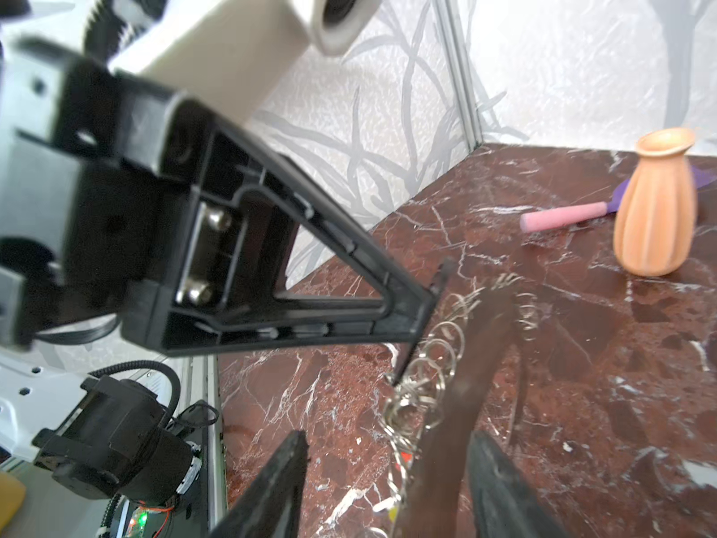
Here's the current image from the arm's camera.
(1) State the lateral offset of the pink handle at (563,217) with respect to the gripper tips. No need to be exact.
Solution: The lateral offset of the pink handle at (563,217) from the gripper fingertips is 24 cm to the right.
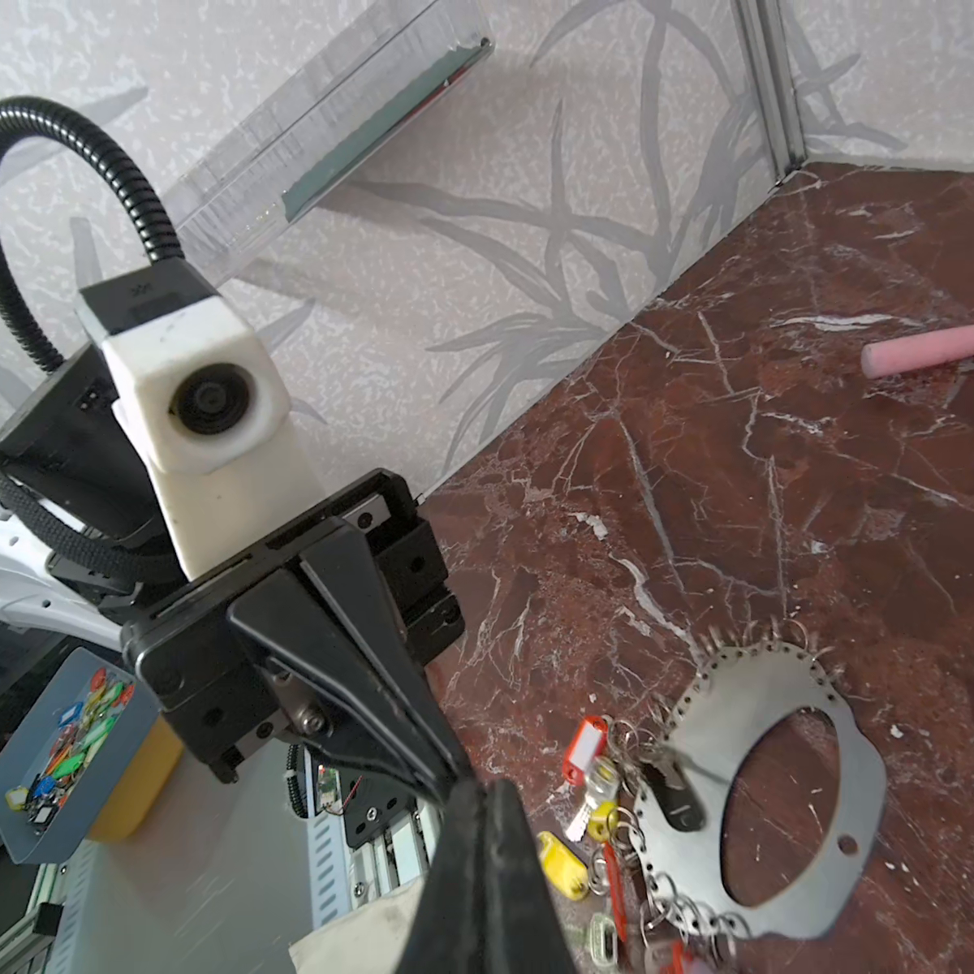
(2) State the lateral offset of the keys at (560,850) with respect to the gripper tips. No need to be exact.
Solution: The lateral offset of the keys at (560,850) from the gripper fingertips is 6 cm to the right.
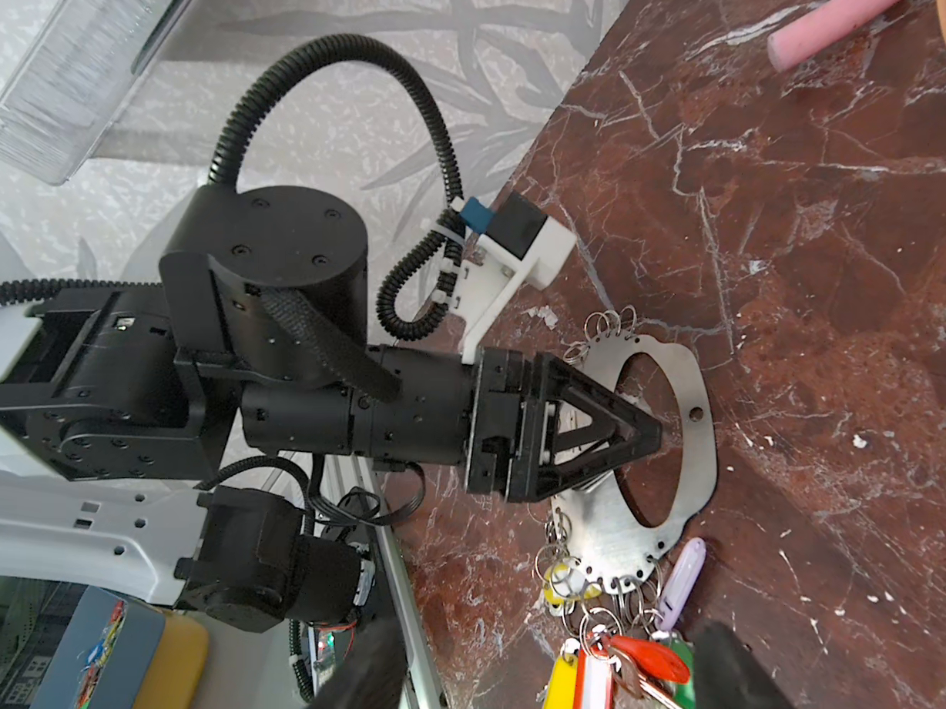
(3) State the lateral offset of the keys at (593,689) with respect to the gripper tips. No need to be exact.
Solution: The lateral offset of the keys at (593,689) from the gripper fingertips is 3 cm to the right.
